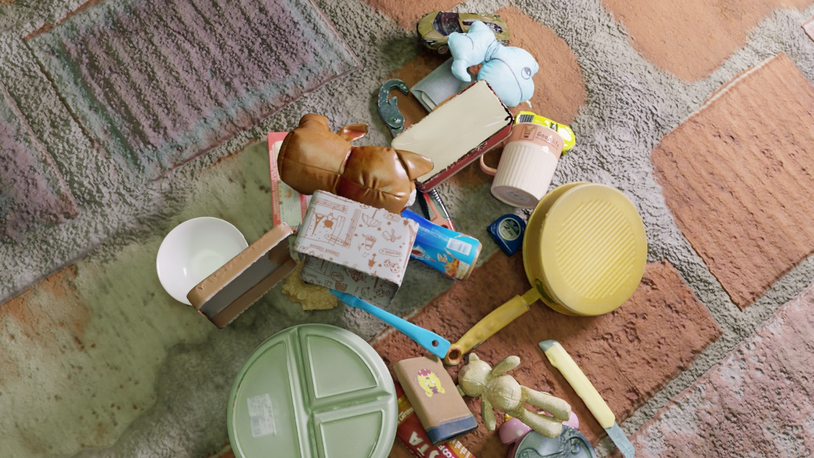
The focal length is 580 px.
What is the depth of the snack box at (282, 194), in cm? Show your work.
Edge pixels: (286, 132), (293, 229)
Actual size ≈ 14.2 cm
Size in pixels = √((293 − 286)² + (229 − 132)²) = 97 px
Depth = focal length × actual size ÷ size in pixels = 580 × 14.2 ÷ 97 = 84.9 cm
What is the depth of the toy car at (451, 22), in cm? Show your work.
Edge pixels: (416, 32), (509, 32)
Actual size ≈ 14.6 cm
Size in pixels = 509 − 416 = 93 px
Depth = focal length × actual size ÷ size in pixels = 580 × 14.6 ÷ 93 = 91.1 cm
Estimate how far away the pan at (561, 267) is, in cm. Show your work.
Edge pixels: (568, 183), (456, 366)
Actual size ≈ 30.7 cm
Size in pixels = √((568 − 456)² + (366 − 183)²) = 215 px
Depth = focal length × actual size ÷ size in pixels = 580 × 30.7 ÷ 215 = 82.8 cm
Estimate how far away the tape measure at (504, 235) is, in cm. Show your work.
Edge pixels: (498, 218), (521, 246)
Actual size ≈ 5.5 cm
Size in pixels = √((521 − 498)² + (246 − 218)²) = 36 px
Depth = focal length × actual size ÷ size in pixels = 580 × 5.5 ÷ 36 = 88.6 cm
